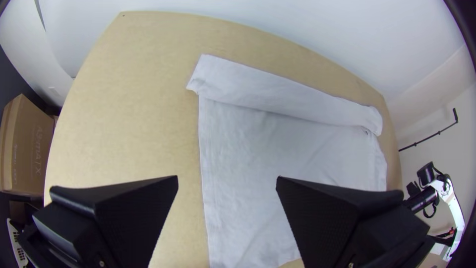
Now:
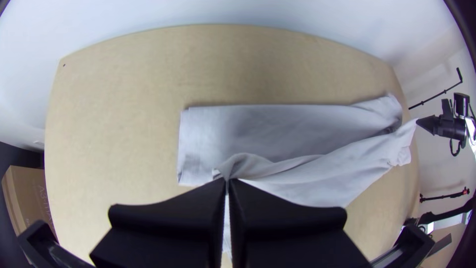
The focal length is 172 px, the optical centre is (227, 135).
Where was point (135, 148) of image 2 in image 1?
[163, 67]
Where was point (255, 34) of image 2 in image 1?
[261, 35]
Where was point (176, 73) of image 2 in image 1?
[203, 39]
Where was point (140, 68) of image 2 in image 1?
[181, 31]
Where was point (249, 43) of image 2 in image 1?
[255, 38]
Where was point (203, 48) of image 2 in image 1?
[224, 32]
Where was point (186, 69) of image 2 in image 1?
[210, 39]
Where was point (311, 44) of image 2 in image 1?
[303, 52]
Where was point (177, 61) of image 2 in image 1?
[206, 34]
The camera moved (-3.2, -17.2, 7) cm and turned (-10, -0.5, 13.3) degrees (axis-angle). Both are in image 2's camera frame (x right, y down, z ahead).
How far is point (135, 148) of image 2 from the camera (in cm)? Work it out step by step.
In image 1: (163, 67)
Lens distortion: too large to triangulate
Depth ≈ 21.4 cm
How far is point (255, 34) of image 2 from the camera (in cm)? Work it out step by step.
In image 1: (261, 35)
Lens distortion: too large to triangulate
Depth ≈ 30.1 cm
